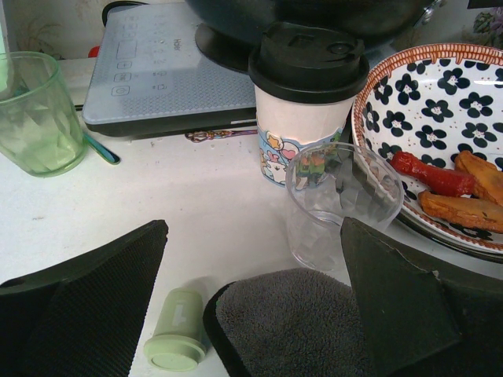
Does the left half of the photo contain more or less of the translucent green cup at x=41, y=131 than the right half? more
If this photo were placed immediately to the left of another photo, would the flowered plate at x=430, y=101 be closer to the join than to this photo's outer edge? yes
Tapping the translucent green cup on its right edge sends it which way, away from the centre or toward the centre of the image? away from the centre
